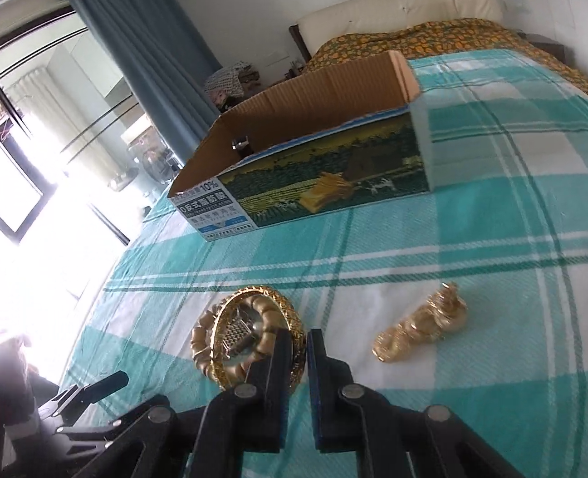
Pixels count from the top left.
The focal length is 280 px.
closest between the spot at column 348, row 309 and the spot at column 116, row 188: The spot at column 348, row 309.
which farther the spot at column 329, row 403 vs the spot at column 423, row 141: The spot at column 423, row 141.
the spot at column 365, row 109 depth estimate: 14.3 inches.
